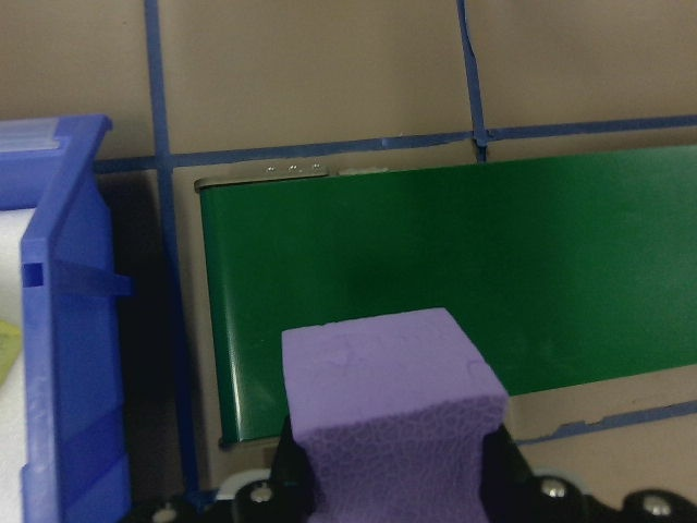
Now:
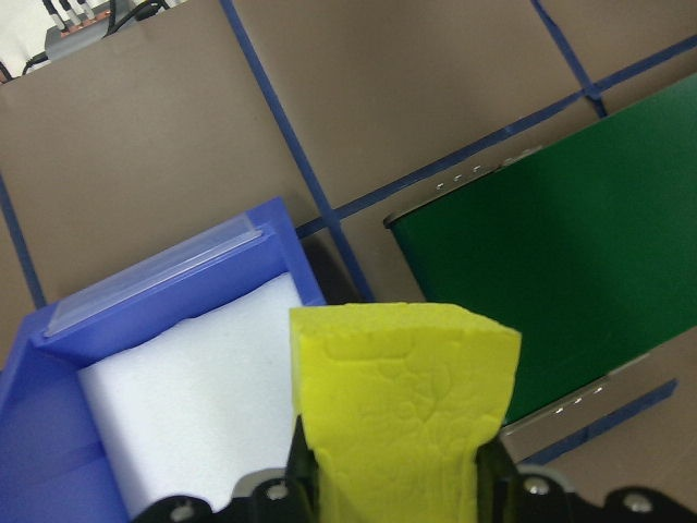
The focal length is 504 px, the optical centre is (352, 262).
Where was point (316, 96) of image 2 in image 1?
[200, 26]
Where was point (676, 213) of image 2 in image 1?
[488, 286]
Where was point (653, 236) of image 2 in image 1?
[456, 301]
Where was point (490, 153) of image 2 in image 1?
[357, 158]
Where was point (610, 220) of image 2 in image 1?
[421, 269]
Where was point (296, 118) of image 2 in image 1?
[170, 41]
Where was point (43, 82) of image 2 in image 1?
out of view
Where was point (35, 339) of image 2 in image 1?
out of view
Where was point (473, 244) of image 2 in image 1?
[274, 243]
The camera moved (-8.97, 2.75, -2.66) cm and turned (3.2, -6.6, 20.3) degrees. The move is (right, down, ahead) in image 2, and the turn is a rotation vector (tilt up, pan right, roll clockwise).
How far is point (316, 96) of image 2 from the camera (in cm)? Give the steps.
Match in image 1: (200, 26)
Lens distortion: small
Corrected for the turn = (200, 26) rotated by (-3.2, 6.6, -20.3) degrees = (200, 120)
Parallax in x = 200 - 316 = -116 px
Pixels from centre = 200 - 352 = -152 px
Depth = (focal length * move right - pixels from centre * move ahead) / parallax = (504 * (-8.97) - (-152) * (-2.66)) / (-116) = (-4520.88 - 404.32) / (-116) = -4925.2 / (-116) = 42.5 cm
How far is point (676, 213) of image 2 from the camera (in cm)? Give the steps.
Match in image 1: (488, 286)
Lens distortion: small
Corrected for the turn = (488, 286) rotated by (-3.2, 6.6, -20.3) degrees = (557, 254)
Parallax in x = 557 - 676 = -119 px
Pixels from centre = 557 - 352 = 205 px
Depth = (focal length * move right - pixels from centre * move ahead) / parallax = (504 * (-8.97) - 205 * (-2.66)) / (-119) = (-4520.88 - (-545.3)) / (-119) = -3975.58 / (-119) = 33.4 cm
